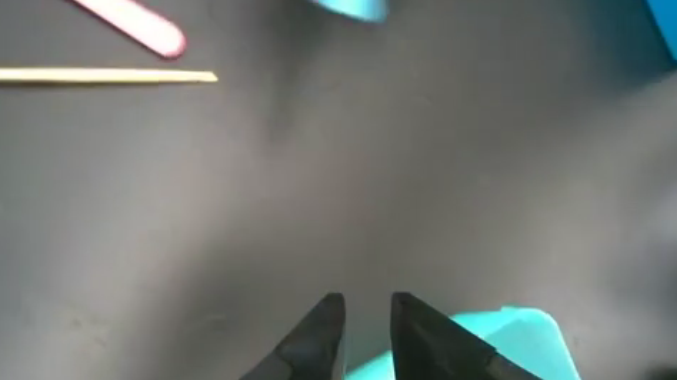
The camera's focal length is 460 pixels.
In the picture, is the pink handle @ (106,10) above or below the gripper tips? above
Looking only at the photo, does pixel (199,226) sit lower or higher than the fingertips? higher
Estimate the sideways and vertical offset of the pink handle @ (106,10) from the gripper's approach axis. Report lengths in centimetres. left: 13.3cm, then up: 8.4cm
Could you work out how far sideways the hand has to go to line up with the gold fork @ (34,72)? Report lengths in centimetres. left: 17.0cm
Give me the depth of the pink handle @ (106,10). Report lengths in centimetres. 26.0cm
